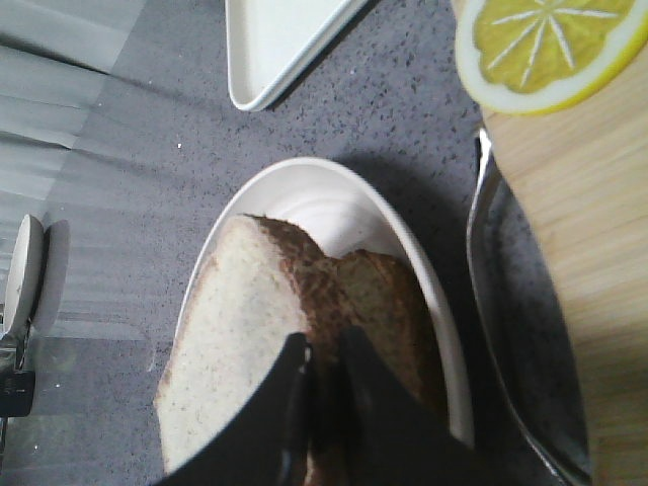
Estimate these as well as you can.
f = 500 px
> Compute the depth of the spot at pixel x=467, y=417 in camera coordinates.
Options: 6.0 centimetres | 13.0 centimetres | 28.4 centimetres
13.0 centimetres
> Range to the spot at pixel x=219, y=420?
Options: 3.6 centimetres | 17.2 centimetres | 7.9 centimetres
17.2 centimetres
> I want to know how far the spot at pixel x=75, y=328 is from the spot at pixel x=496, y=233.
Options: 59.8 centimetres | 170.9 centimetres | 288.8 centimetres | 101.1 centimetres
59.8 centimetres
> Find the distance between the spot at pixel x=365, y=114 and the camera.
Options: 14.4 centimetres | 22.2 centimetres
22.2 centimetres
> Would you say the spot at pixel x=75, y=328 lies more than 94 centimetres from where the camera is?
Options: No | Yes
No
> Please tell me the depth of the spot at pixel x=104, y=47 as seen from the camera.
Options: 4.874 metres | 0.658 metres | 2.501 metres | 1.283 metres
0.658 metres
